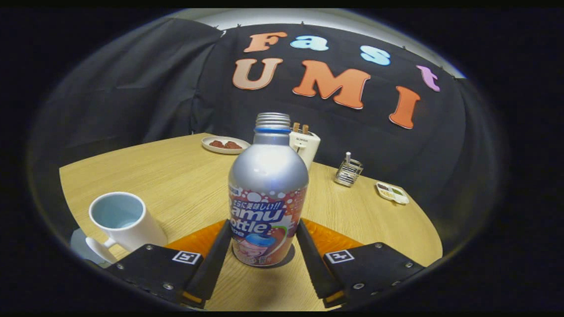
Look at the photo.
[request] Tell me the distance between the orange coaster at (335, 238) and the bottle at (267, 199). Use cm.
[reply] I'd say 6.5 centimetres.
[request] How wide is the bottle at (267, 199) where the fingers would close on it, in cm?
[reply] 5.9 centimetres or so.
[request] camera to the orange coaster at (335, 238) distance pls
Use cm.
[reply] The orange coaster at (335, 238) sits about 9.9 centimetres away.
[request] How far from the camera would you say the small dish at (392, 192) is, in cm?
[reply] Maybe 42.7 centimetres.
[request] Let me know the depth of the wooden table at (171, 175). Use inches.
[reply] Around 14.5 inches.
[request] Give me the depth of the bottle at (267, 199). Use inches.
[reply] About 4.2 inches.
